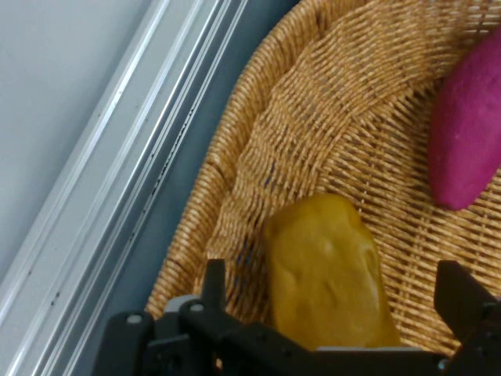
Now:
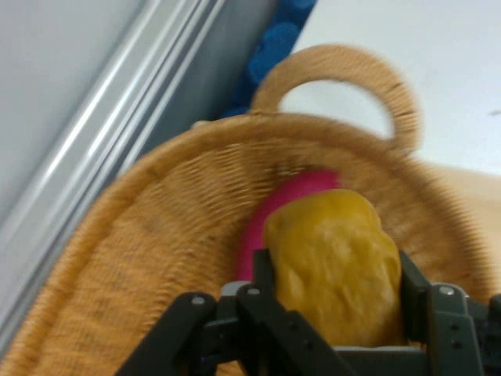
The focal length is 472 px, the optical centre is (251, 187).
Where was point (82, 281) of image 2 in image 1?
[240, 167]
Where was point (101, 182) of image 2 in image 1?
[192, 84]
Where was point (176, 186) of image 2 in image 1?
[336, 48]
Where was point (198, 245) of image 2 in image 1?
[358, 131]
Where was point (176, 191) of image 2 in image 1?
[335, 56]
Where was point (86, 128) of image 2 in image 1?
[170, 17]
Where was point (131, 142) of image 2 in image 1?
[220, 38]
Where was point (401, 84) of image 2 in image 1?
out of view
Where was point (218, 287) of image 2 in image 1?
[395, 179]
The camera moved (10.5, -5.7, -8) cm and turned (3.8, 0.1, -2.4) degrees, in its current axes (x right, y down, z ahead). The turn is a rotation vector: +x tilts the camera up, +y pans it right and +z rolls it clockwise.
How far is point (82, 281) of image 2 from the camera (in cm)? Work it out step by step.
Same point in image 1: (240, 167)
Lens distortion: small
Corrected for the turn = (240, 167) rotated by (-3.8, -0.1, 2.4) degrees = (239, 198)
Shift in x = 239 - 82 = 157 px
Pixels from centre = 239 - 251 = -12 px
Depth = (focal length · move right - pixels from centre · move ahead) / shift = (472 · 10.5 - (-12) · (-8)) / 157 = (4956 - 96) / 157 = 4860 / 157 = 31.0 cm
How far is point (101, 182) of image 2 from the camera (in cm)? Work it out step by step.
Same point in image 1: (192, 84)
Lens distortion: small
Corrected for the turn = (192, 84) rotated by (-3.8, -0.1, 2.4) degrees = (196, 114)
Shift in x = 196 - 101 = 95 px
Pixels from centre = 196 - 251 = -55 px
Depth = (focal length · move right - pixels from centre · move ahead) / shift = (472 · 10.5 - (-55) · (-8)) / 95 = (4956 - 440) / 95 = 4516 / 95 = 47.5 cm
